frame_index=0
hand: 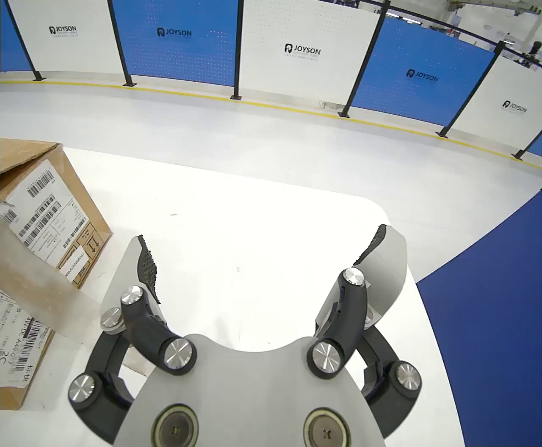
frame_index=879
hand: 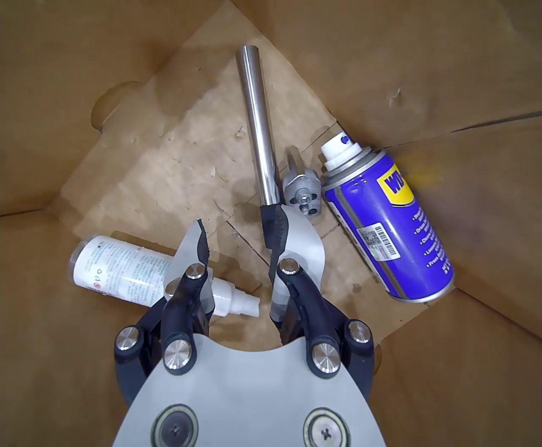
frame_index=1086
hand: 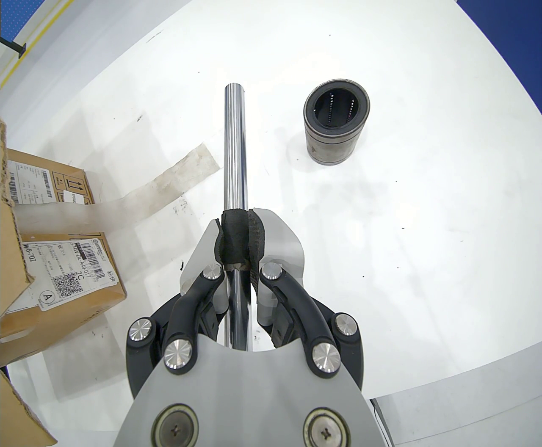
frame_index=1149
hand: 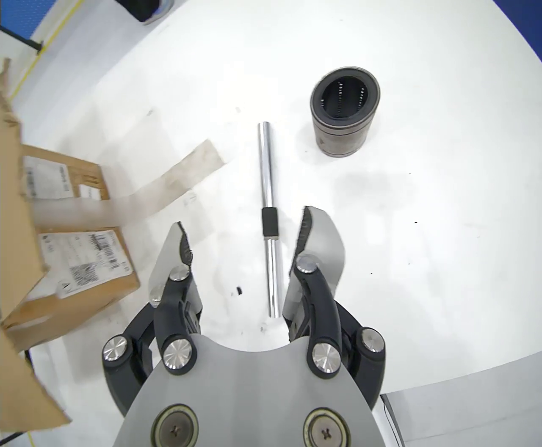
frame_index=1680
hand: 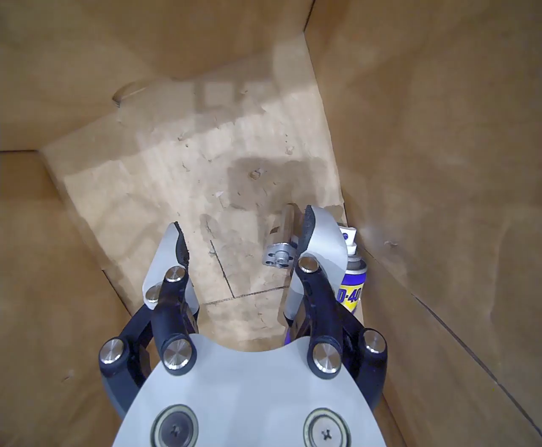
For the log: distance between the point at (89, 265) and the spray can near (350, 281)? 0.22 meters
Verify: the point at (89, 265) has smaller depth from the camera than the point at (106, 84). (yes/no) No
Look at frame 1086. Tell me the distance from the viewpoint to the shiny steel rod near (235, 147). 0.12 meters
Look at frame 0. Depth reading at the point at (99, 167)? 0.43 meters
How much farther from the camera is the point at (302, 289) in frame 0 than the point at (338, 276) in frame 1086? 0.09 meters
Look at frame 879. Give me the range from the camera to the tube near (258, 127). 0.14 meters
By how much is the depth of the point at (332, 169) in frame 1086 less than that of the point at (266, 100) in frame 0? 2.49 meters
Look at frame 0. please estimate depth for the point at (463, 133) 2.75 meters
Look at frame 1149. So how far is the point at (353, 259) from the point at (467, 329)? 0.12 meters
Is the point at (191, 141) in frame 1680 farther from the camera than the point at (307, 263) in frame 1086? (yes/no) No
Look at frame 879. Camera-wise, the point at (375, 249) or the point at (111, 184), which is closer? The point at (375, 249)
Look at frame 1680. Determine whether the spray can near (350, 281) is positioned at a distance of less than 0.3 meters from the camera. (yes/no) Yes
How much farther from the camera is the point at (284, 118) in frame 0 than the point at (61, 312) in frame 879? 2.29 meters
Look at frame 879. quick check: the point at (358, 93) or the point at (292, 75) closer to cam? The point at (358, 93)
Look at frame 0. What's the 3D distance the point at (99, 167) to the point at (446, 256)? 1.89 meters
